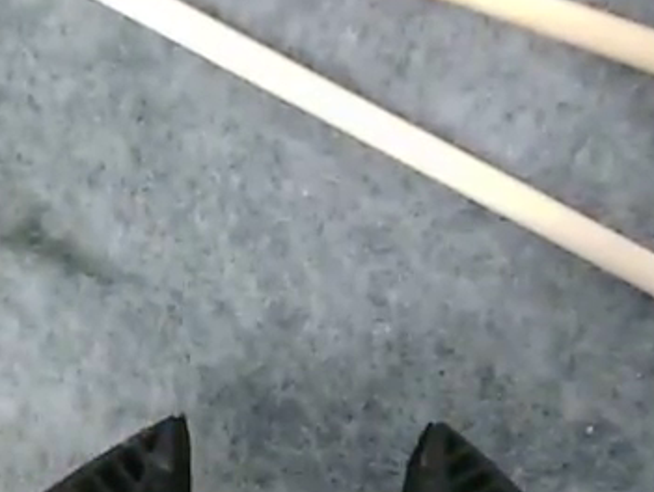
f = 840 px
Query: Estimate the true distance between the spot at pixel (548, 213) and the spot at pixel (6, 349). Report lengths in inches.
Result: ~3.5 in
Query: What's the depth of the spot at pixel (653, 341) in this frame? Report lengths in inches.
Result: ~5.5 in
Query: Is the spot at pixel (440, 226) less than 8.4 in away from where the picture was taken?
Result: Yes
Query: Tell me how far it is between the spot at pixel (64, 382) and the spot at pixel (653, 341). Report lengths in inches.
Result: ~3.7 in
Query: How far apart, point to point, are the spot at pixel (302, 19) and the spot at pixel (440, 226)? Report lengths in inches.
Result: ~1.6 in
Query: What's the camera's distance to the spot at pixel (308, 455)? Report lengths in inches.
Result: ~5.2 in
Query: The spot at pixel (302, 19) is how far from the camera? Report lengths in inches.
Result: ~5.4 in
Query: Depth of the spot at pixel (6, 349) from the viewer? Report lengths in inches.
Result: ~5.1 in
